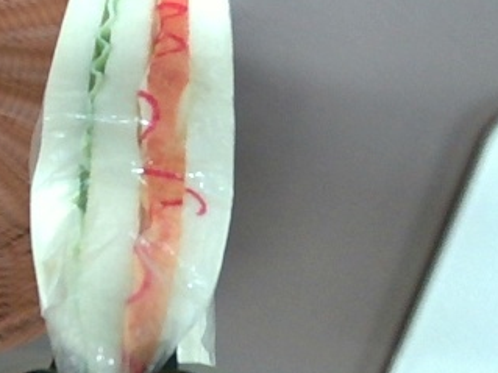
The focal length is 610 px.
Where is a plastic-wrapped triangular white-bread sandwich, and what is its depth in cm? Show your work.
Location: (133, 166)
Opposite edges: (32, 192), (231, 192)
Size in pixels = 231 - 32 = 199 px
True size ~ 4.8 cm
Distance = focal length * true size / size in pixels = 610 * 4.8 / 199 = 14.7 cm
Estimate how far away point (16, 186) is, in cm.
31.8
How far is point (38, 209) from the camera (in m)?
0.143
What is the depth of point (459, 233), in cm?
33.1
